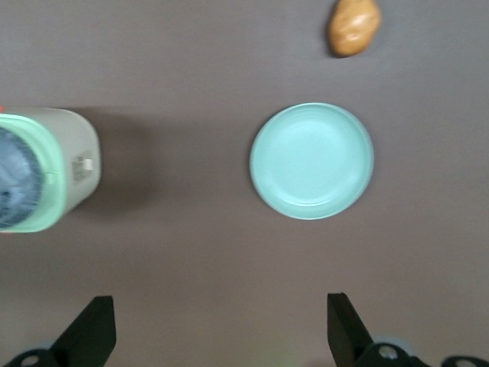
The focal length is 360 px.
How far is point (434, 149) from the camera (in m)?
0.61
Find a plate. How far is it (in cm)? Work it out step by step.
Position in the image: (312, 160)
Endpoints: (249, 161), (374, 161)
Apparent size = 374 − 249 = 125 px
Real size ≈ 20.6 cm
Depth = focal length × real size ÷ apparent size = 360 × 20.6 ÷ 125 = 59.3 cm
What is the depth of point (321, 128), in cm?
59.7
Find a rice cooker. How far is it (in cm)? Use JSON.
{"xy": [14, 170], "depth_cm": 44.5}
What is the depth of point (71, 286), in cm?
69.1
